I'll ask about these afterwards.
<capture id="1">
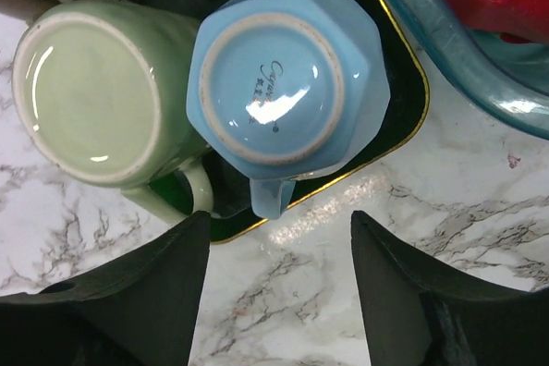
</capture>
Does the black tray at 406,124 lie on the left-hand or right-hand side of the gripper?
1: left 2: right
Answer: 2
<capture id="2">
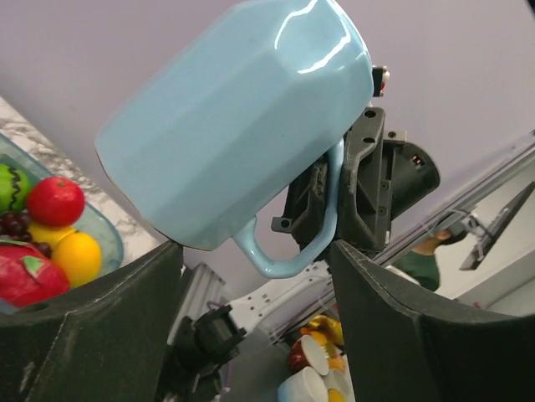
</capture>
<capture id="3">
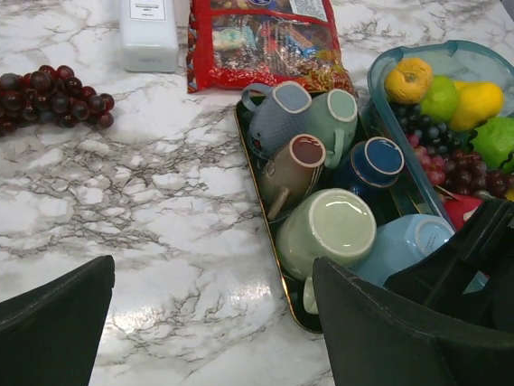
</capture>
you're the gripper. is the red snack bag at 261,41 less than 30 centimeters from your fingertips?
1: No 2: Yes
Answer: 1
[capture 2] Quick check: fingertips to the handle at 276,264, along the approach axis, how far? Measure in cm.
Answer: 0.5 centimeters.
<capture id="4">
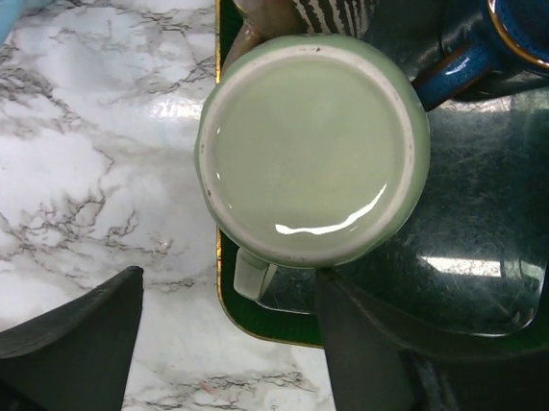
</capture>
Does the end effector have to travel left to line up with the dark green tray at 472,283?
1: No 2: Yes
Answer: 1
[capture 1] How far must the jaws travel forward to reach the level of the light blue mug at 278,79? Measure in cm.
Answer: 1.6 centimeters.
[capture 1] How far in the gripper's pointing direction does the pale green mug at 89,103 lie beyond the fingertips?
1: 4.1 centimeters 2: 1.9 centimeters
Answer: 1
